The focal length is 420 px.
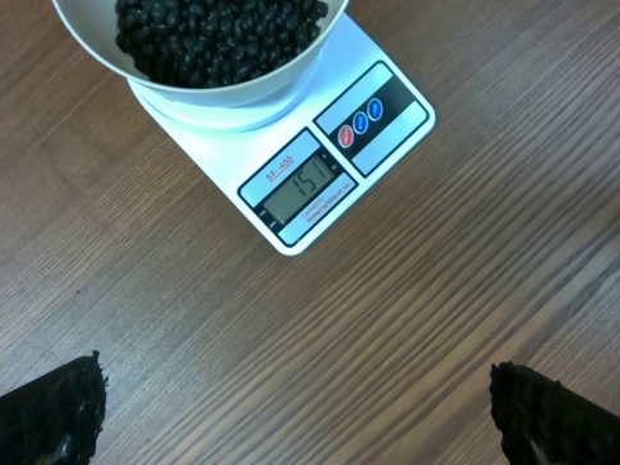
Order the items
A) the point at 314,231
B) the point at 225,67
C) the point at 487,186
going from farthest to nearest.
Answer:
the point at 487,186 > the point at 314,231 > the point at 225,67

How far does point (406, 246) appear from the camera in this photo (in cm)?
31.2

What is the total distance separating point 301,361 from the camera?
11.96 inches

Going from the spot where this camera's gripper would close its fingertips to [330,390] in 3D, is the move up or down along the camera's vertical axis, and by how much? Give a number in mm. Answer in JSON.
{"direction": "down", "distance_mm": 81}

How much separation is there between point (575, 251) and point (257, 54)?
0.27 m

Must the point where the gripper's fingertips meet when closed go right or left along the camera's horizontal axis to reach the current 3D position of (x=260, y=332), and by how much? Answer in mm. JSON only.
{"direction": "left", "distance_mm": 35}

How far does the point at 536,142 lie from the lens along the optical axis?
320 mm

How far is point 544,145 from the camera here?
0.32m

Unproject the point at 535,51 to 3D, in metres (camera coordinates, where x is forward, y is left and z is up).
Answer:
(0.325, -0.176, 0.142)

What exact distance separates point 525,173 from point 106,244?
0.32 m

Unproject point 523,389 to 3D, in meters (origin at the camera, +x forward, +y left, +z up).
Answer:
(0.088, -0.045, -0.033)

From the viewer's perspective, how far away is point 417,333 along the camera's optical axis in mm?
307

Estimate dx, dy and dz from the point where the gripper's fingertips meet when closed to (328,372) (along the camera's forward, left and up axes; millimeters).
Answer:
(208, -15, -68)

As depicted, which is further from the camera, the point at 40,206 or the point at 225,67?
the point at 40,206

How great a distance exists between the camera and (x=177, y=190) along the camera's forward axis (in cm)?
31.1

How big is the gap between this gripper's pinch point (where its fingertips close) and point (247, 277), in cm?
21.7

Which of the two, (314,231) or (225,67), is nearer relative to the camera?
(225,67)

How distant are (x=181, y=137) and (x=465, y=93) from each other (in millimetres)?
215

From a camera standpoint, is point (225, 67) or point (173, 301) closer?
point (225, 67)

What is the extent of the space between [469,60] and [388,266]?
172 mm

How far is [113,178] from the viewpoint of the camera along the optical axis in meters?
0.31

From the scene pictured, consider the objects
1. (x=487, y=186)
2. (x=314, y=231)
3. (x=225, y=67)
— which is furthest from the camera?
(x=487, y=186)

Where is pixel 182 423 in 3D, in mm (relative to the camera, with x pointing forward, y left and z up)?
(298, 91, -137)

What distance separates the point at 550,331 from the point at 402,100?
0.666 ft

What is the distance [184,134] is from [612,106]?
32.5 centimetres

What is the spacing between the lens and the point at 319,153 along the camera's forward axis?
0.29 meters

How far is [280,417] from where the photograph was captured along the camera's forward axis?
0.30m
